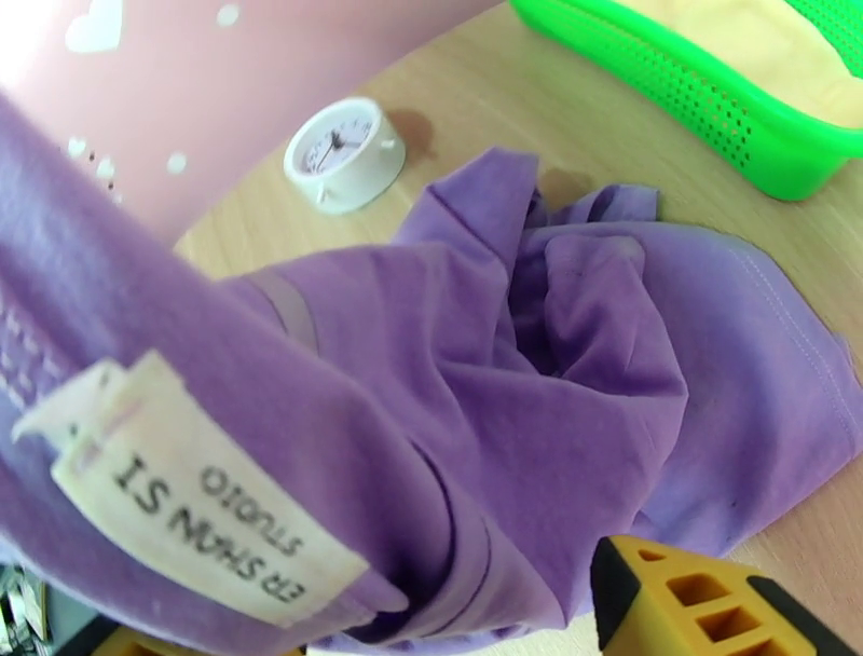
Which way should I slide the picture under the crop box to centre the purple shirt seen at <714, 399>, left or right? left
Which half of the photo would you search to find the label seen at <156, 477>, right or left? left
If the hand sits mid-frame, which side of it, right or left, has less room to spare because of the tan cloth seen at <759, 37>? right
